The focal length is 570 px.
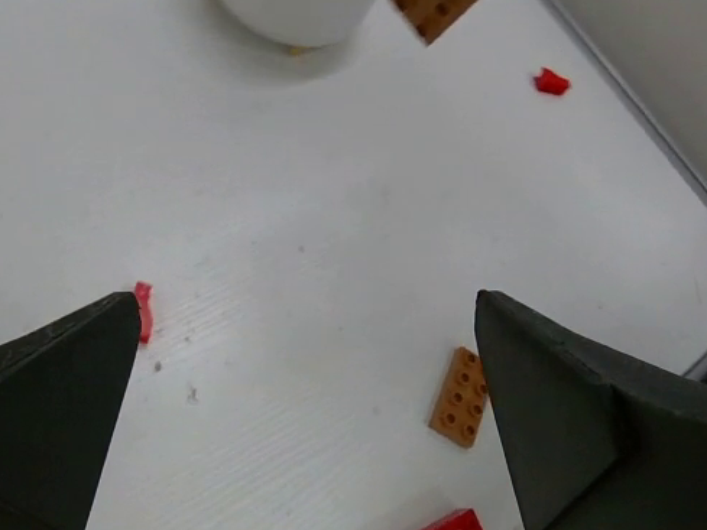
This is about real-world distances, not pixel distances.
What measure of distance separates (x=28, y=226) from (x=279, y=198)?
169 mm

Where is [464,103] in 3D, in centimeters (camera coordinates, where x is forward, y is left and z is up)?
(53.8, -10.6, 15.4)

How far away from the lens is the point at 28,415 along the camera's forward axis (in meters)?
0.095

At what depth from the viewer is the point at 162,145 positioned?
15.73 inches

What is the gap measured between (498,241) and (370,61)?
0.658 feet

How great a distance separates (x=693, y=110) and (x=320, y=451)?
0.592 meters

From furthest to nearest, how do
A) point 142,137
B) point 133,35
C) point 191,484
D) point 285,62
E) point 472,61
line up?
point 472,61 > point 285,62 > point 133,35 > point 142,137 > point 191,484

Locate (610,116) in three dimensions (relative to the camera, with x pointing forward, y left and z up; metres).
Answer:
(0.617, -0.278, 0.161)

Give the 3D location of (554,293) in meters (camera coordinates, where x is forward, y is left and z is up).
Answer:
(0.482, -0.167, -0.024)

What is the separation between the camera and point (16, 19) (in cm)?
39.5

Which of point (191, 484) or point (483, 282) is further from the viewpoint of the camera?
point (483, 282)

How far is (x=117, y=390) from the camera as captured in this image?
13.6cm

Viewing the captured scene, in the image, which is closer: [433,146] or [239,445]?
[239,445]

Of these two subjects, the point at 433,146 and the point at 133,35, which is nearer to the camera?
the point at 133,35

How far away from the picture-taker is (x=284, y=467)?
1.130 ft

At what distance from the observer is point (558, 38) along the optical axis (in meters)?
0.643

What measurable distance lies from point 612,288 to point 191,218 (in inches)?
14.40

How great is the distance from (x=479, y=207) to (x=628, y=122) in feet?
0.846

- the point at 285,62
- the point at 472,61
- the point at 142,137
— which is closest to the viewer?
the point at 142,137

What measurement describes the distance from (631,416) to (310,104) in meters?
0.425

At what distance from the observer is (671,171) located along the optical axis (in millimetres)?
616

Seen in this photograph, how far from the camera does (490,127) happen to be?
538 mm

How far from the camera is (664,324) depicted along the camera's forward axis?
51.6 centimetres
